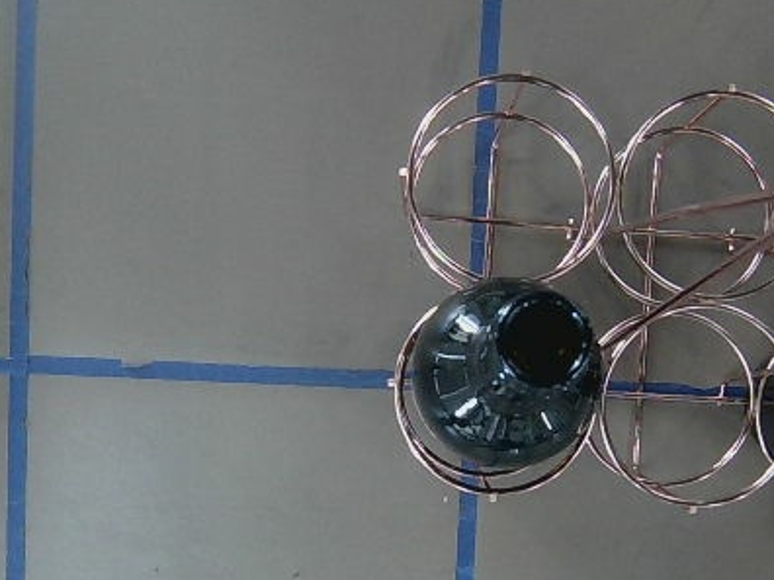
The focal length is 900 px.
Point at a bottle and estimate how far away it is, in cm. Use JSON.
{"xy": [505, 356], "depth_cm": 23.7}
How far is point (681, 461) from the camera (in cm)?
49.8
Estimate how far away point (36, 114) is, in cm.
47.2
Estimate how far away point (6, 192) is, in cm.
47.5
